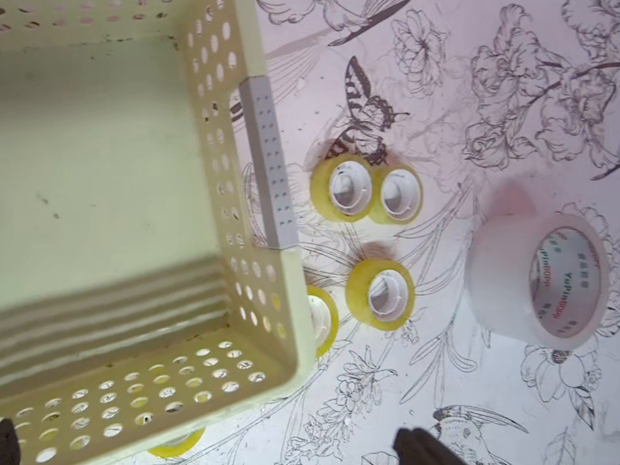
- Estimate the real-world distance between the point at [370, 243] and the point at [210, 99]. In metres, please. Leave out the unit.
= 0.168
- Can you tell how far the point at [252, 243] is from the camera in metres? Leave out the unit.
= 0.227
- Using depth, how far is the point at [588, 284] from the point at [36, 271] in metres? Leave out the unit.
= 0.418
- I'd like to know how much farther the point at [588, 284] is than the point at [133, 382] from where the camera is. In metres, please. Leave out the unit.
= 0.180
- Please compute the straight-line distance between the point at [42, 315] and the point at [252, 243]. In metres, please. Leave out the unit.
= 0.131
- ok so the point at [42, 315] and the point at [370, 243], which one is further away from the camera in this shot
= point at [370, 243]
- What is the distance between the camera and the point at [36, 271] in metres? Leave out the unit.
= 0.207
